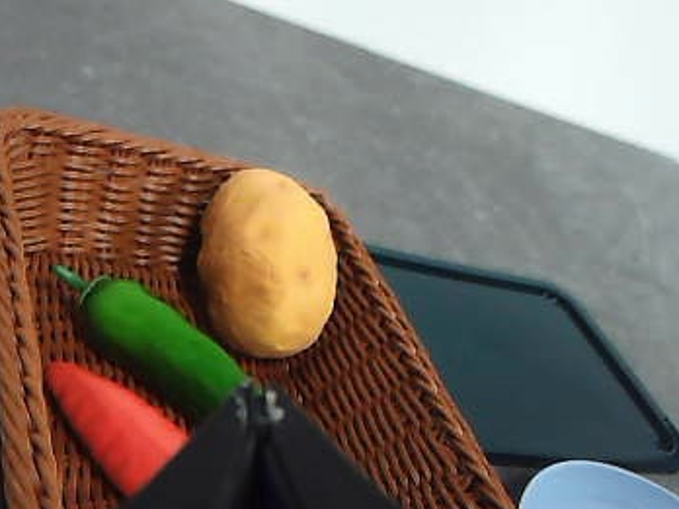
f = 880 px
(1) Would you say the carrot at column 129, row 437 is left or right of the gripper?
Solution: Left.
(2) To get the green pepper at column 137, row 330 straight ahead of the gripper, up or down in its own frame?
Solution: Down.
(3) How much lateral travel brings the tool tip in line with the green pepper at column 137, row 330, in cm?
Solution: Left: 5 centimeters.
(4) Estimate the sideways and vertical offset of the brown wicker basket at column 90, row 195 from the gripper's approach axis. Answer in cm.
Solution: Left: 8 centimeters and down: 6 centimeters.
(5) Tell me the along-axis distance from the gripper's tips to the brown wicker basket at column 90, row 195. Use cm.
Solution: 28 centimeters.
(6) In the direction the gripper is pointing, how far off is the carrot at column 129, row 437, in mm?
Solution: 152 millimeters.
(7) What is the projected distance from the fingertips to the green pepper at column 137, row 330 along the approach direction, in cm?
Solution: 20 centimeters.
